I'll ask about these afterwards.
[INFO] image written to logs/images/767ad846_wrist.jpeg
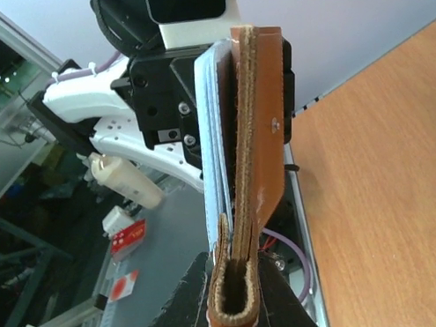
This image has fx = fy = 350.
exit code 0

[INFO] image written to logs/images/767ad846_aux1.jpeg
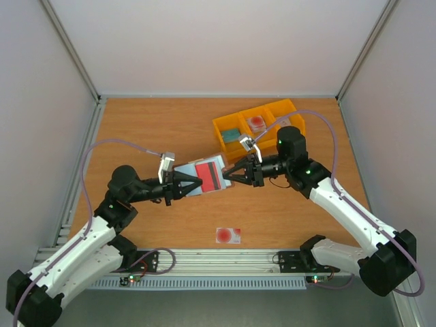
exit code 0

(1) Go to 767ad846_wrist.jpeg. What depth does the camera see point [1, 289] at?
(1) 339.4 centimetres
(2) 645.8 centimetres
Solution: (1)
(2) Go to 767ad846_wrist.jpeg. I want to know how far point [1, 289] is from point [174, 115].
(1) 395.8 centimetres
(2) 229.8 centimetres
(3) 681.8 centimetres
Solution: (1)
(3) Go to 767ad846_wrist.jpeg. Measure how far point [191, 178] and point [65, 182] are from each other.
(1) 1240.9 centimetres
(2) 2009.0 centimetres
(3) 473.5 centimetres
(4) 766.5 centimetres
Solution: (3)
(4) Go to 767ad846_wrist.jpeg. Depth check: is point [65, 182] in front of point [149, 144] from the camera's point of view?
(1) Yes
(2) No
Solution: (2)
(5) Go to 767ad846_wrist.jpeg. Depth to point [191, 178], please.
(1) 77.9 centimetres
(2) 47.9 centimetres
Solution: (2)
